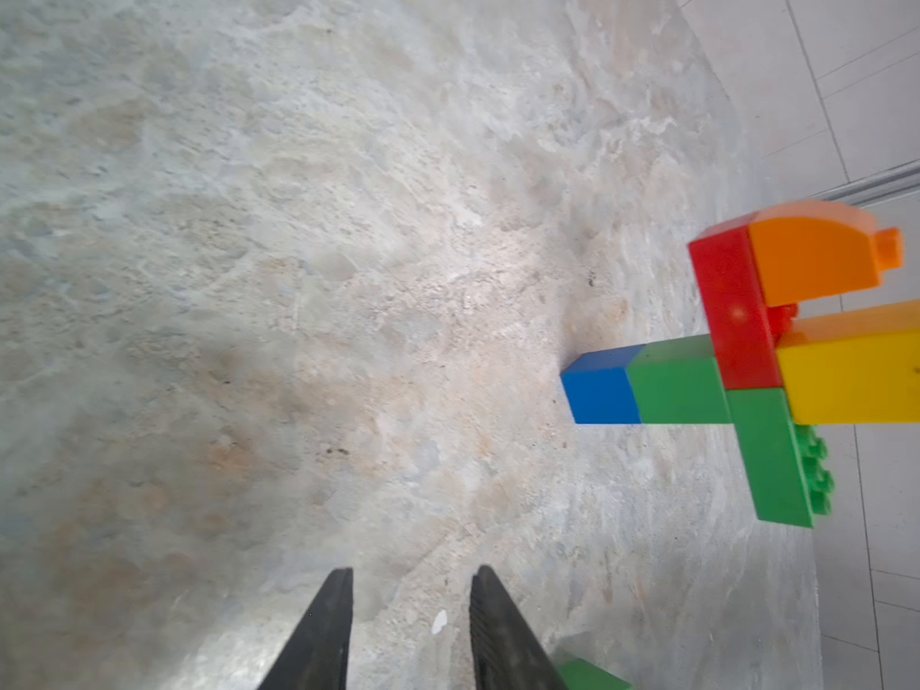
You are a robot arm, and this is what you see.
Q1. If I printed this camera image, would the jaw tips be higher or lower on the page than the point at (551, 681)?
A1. In the camera image, the jaw tips appear higher than the point at (551, 681).

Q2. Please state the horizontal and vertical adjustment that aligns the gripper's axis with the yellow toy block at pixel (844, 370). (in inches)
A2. Move 6.2 in right and 0.9 in up.

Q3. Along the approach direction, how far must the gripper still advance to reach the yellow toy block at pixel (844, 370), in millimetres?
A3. The yellow toy block at pixel (844, 370): 61 mm.

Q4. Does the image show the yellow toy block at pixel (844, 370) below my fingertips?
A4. No.

